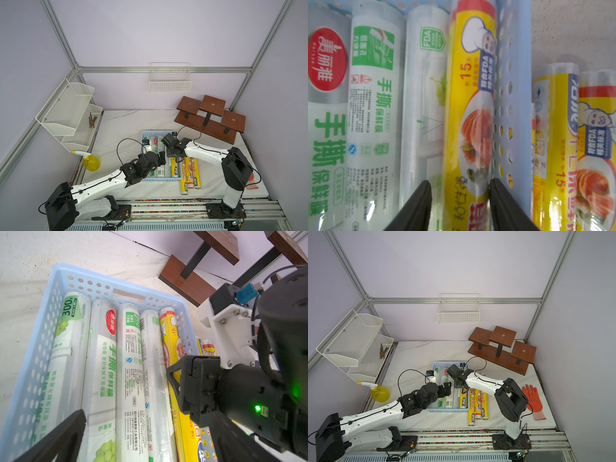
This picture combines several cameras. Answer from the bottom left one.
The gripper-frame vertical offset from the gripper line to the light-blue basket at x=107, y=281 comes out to 78 mm up.
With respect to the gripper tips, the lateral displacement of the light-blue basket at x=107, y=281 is 75 mm left.
